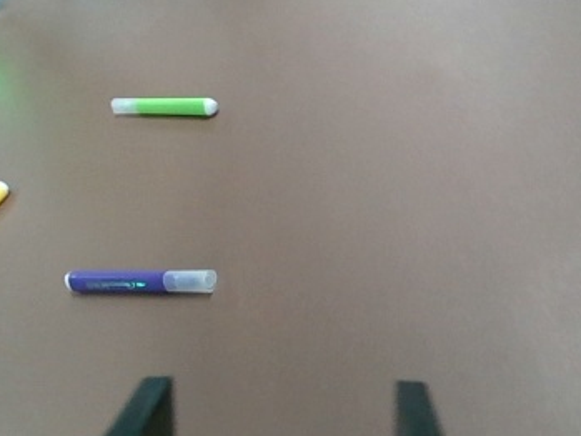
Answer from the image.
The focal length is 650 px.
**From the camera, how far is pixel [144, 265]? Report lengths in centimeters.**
Around 49 centimeters.

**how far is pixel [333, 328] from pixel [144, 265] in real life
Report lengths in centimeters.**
Looks like 17 centimeters.

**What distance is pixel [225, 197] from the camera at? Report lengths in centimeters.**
Pixel [225, 197] sits about 50 centimeters away.

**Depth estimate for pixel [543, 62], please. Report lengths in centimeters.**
I'd say 45 centimeters.

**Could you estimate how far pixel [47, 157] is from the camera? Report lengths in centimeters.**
About 66 centimeters.

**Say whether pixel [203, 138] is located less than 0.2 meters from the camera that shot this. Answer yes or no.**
no

